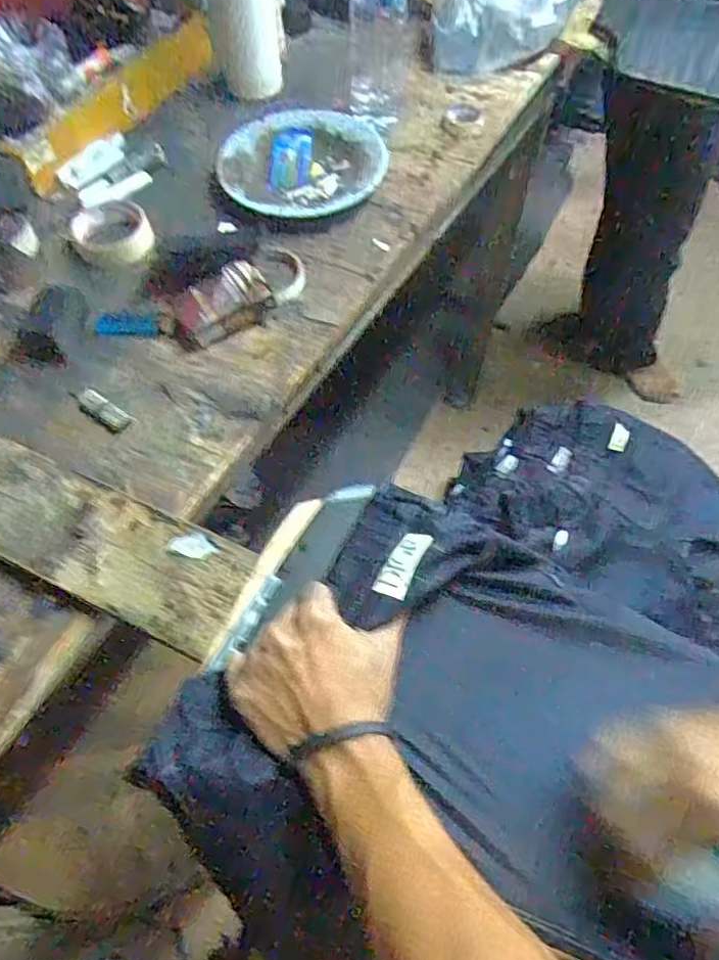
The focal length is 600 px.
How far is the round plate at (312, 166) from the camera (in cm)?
70.1
